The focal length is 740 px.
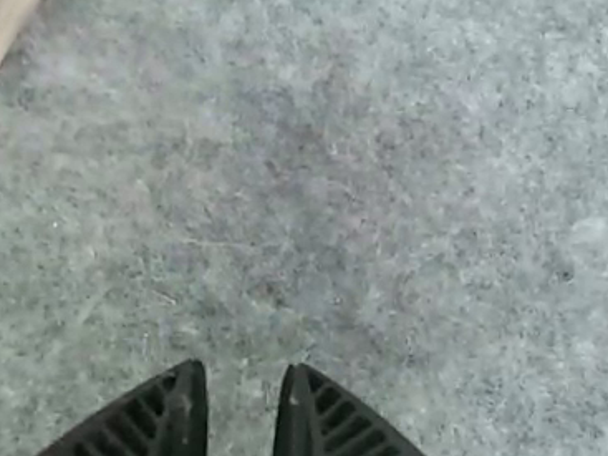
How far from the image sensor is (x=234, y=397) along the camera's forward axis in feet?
0.524

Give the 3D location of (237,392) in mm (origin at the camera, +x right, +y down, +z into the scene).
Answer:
(-14, 36, 160)

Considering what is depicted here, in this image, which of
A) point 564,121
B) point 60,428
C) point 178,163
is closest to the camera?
point 60,428

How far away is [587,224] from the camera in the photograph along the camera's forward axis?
21.1 centimetres

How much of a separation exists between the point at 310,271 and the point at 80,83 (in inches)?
2.67

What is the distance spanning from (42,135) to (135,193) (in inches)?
0.92

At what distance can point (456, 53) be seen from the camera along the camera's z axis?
21.3 cm

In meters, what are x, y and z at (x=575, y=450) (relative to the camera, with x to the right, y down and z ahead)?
(0.067, 0.055, 0.187)

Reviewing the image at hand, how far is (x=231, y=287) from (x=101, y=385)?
0.036 meters

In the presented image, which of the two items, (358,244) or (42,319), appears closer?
(42,319)

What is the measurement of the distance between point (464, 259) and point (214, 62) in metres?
0.080

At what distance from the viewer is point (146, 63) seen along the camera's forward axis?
0.177 m

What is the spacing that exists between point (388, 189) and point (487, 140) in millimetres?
36

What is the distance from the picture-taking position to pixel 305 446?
115mm

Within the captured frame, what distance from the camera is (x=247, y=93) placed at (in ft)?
0.605

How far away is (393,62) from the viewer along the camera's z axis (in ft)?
0.669

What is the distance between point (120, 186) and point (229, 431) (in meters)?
0.059

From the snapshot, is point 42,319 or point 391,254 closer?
point 42,319

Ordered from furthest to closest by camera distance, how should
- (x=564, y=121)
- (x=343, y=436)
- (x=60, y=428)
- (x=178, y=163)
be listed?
(x=564, y=121), (x=178, y=163), (x=60, y=428), (x=343, y=436)

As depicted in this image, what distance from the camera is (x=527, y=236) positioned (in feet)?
0.664

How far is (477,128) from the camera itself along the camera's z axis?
20.7 centimetres

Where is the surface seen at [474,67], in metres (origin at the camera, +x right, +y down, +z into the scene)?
(0.048, -0.045, 0.214)

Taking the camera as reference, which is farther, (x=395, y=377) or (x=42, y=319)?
(x=395, y=377)
